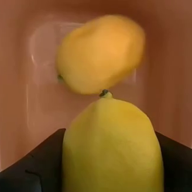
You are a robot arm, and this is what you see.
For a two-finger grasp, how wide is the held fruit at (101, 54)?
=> Just about 51 mm.
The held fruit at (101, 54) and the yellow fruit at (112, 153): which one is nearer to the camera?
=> The yellow fruit, by the look of it.
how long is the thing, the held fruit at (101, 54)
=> Around 73 mm long.
